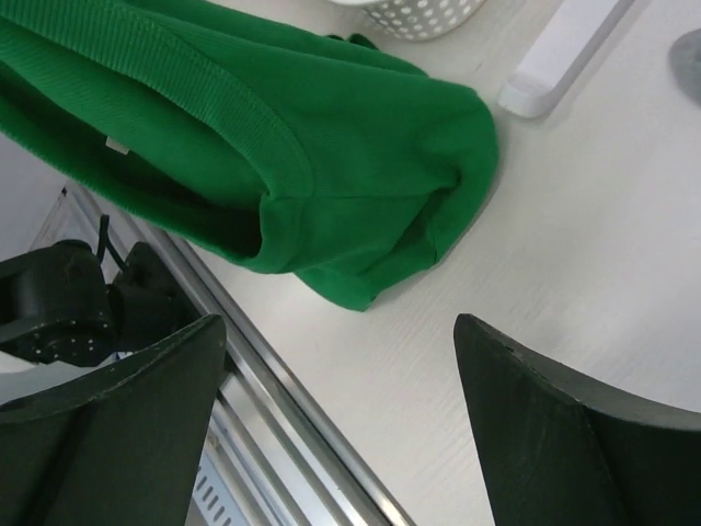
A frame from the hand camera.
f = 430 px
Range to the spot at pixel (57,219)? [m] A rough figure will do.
That's 0.58m.

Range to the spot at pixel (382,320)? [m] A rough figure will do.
That's 0.32m.

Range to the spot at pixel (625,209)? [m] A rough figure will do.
That's 0.25m.

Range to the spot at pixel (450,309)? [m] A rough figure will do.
That's 0.29m.

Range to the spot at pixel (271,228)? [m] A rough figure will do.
That's 0.20m.

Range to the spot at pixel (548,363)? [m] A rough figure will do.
That's 0.10m.

